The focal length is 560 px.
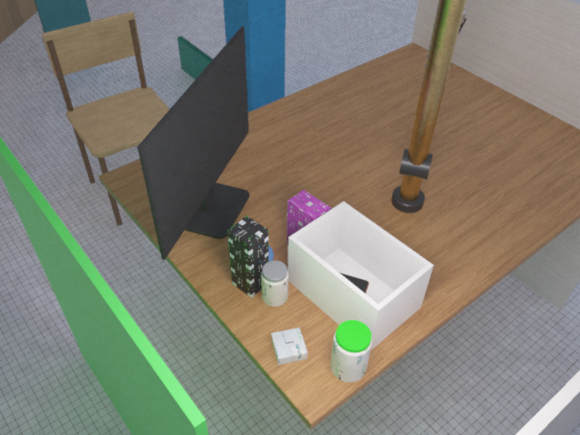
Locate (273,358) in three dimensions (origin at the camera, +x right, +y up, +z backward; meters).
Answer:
(-0.040, -0.342, -1.360)

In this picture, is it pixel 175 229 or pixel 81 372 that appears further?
pixel 81 372

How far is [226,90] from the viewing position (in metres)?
1.591

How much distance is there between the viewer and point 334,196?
1775mm

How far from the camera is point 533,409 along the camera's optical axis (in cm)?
216.3

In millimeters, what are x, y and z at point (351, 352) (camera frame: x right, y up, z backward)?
(134, -294, -1228)

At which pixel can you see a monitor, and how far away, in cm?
(198, 151), 150.6 cm

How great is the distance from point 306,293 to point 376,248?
21.9 cm

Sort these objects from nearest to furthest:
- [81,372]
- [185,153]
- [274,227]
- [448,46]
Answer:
[448,46] → [185,153] → [274,227] → [81,372]

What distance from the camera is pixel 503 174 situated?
6.120ft

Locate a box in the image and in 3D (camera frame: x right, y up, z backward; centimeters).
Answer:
[289,346], at (-0.2, -31.0, -135.2)

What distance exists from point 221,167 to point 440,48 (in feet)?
2.365

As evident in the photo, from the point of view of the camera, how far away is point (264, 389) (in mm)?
2205

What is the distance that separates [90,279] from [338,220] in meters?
0.692

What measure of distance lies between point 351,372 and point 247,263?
1.180ft

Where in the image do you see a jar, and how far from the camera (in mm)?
[351,351], 1225 mm

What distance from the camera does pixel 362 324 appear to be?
1.267 meters

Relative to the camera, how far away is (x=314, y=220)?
1.457 m

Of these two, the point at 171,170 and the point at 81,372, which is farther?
the point at 81,372

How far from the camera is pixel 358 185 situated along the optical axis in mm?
1816
